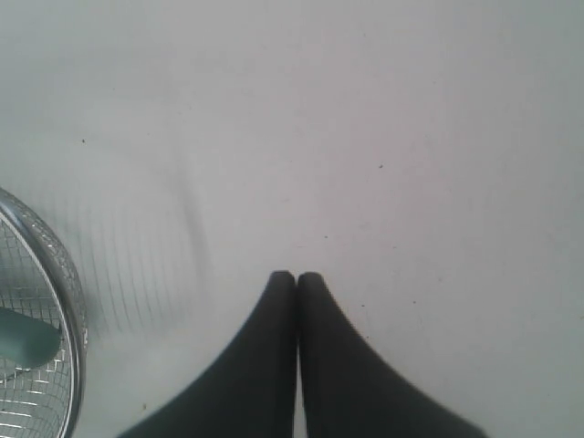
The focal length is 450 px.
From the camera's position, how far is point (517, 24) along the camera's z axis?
0.206 meters

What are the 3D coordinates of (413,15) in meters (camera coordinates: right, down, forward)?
(0.058, -0.086, 0.212)

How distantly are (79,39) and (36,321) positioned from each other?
150 mm

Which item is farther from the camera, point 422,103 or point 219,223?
point 219,223

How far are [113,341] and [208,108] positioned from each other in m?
0.149

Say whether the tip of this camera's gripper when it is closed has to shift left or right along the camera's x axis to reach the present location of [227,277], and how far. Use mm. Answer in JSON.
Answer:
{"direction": "left", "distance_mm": 36}

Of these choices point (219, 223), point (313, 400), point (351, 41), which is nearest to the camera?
point (313, 400)

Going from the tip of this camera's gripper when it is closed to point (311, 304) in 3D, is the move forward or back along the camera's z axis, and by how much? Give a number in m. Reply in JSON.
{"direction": "back", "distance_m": 0.022}

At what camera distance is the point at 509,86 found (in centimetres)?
21.2

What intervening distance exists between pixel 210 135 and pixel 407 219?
0.111 meters

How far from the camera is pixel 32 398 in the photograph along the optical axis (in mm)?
265

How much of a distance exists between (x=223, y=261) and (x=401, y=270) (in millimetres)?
96

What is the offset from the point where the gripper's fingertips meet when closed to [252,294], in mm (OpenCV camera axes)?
(-23, 18, 130)

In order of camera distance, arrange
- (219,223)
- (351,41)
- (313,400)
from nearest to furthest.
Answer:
1. (313,400)
2. (351,41)
3. (219,223)

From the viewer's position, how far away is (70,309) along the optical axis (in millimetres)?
191

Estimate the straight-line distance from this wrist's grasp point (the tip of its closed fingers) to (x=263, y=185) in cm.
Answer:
12.5

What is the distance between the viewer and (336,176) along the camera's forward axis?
0.231 m

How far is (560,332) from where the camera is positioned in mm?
231

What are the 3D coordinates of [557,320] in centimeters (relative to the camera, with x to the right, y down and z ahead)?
(13.5, 6.1, 23.0)

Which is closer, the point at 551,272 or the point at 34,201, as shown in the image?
the point at 551,272

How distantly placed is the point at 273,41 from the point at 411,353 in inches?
7.02

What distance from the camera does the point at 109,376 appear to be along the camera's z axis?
272mm

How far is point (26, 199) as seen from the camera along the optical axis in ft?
0.843

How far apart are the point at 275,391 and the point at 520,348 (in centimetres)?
21.2

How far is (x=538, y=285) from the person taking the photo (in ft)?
0.748

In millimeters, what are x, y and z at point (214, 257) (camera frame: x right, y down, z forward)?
(-42, 31, 248)
